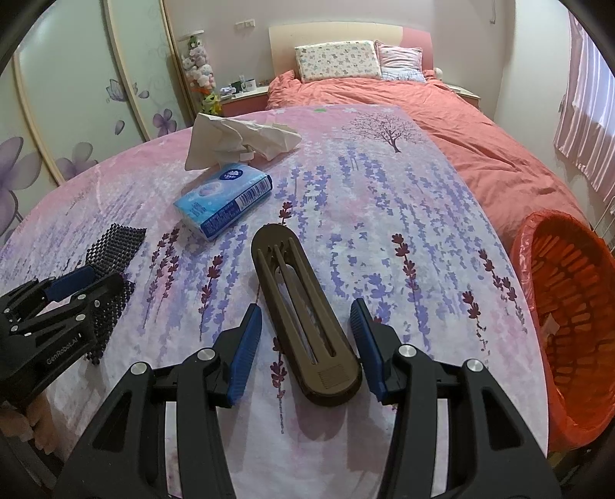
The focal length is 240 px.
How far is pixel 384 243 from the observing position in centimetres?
15.5

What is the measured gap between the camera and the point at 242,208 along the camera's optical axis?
181mm

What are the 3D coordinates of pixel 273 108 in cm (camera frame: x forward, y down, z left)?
(120.2, -83.2, 19.8)

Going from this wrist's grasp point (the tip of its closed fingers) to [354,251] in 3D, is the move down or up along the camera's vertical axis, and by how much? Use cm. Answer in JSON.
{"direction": "up", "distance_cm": 3.6}

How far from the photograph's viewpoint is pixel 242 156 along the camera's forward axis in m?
0.212

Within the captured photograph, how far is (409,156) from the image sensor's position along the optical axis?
0.226 metres

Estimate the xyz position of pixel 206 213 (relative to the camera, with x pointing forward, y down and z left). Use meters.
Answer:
(0.163, -0.027, 0.074)

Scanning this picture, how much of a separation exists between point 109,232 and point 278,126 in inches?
8.82

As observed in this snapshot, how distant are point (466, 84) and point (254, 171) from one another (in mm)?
2888

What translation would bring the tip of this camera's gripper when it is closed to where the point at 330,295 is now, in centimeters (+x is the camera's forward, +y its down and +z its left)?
(0.5, -1.0, -1.3)

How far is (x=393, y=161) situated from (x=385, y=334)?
191 millimetres

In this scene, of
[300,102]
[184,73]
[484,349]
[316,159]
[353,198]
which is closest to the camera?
[484,349]

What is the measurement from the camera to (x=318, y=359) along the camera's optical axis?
95 millimetres

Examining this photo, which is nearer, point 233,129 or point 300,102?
point 233,129

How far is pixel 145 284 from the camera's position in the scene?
151mm

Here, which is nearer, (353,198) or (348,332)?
(348,332)

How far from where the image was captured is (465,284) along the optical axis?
12.8 centimetres

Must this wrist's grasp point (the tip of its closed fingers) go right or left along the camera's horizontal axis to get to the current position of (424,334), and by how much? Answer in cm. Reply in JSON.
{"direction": "right", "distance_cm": 6.3}

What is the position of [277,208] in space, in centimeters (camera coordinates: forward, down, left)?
(18.8, -3.4, 2.4)

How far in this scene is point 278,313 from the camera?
0.382 feet

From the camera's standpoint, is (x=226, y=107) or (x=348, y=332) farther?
(x=226, y=107)

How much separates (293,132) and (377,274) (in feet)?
0.616

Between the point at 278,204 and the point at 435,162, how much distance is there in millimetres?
173

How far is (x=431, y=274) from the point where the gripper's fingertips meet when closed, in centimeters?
8.1

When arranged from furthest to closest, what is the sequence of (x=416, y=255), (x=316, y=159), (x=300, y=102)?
(x=300, y=102), (x=316, y=159), (x=416, y=255)

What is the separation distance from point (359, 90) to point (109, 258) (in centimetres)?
165.4

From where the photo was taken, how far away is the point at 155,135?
1.342m
